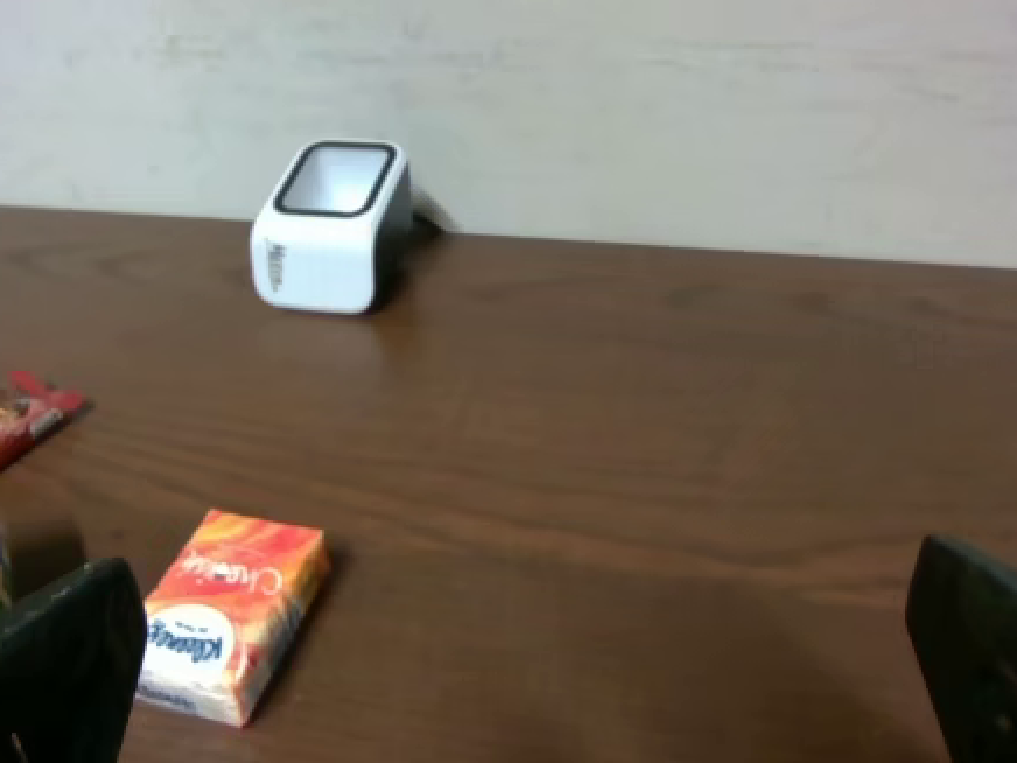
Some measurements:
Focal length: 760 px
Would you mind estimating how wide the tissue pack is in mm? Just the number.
54
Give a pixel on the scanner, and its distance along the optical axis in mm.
(334,227), 492 mm
